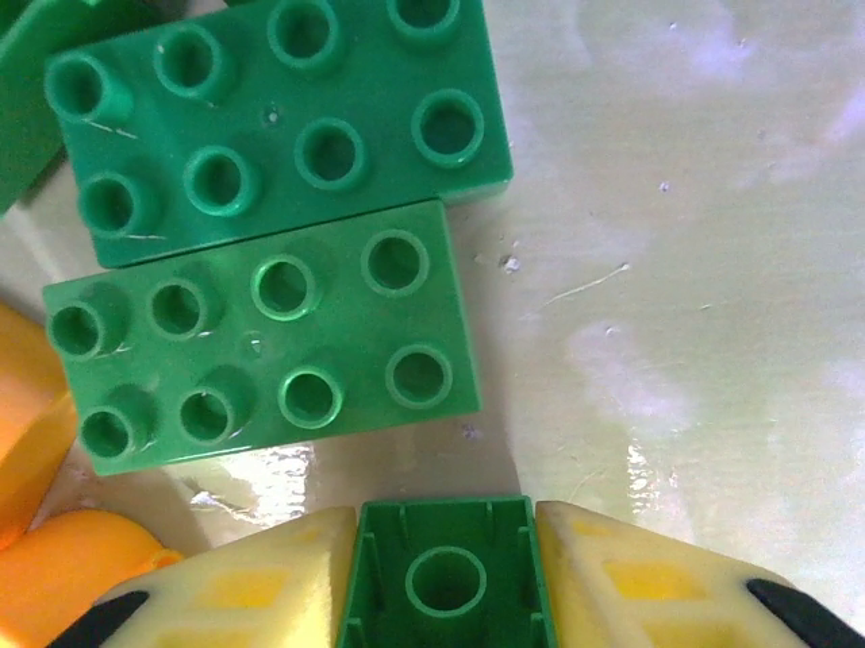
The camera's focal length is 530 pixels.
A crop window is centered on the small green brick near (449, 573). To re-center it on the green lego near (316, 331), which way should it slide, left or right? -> left
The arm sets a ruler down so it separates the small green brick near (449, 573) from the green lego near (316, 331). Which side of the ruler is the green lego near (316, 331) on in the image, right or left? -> left
